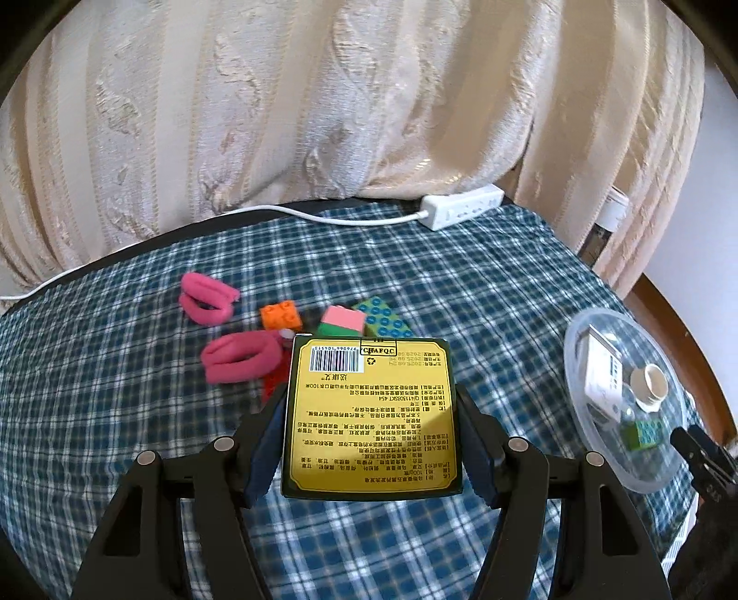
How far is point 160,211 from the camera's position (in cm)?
31.9

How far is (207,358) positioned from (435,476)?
0.19 metres

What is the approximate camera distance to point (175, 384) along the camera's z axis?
0.653 feet

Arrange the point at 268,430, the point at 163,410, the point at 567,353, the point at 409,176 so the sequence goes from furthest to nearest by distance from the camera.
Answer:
the point at 409,176 → the point at 567,353 → the point at 163,410 → the point at 268,430

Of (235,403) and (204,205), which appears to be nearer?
(235,403)

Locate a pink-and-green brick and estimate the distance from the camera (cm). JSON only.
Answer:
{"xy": [342, 323], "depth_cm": 22.2}

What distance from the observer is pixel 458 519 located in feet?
0.49

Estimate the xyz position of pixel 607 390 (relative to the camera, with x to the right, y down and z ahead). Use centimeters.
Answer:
(22.4, 7.3, 19.1)

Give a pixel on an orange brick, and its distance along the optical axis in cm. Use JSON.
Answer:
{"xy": [280, 315], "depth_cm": 23.7}

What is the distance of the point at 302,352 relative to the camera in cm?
10.7

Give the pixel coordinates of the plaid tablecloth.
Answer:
(116, 416)

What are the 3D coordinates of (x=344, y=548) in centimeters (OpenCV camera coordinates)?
(-1.6, 15.0, 13.5)

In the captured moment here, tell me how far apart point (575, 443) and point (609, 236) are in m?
0.61

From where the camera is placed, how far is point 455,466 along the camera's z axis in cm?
8.7

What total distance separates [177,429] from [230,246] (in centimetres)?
23.9

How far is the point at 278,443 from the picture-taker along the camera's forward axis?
8.9 cm

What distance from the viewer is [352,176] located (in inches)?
13.74

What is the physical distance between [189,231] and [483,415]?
432 mm

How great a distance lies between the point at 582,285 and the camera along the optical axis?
335mm

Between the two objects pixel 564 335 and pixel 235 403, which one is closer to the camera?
pixel 235 403
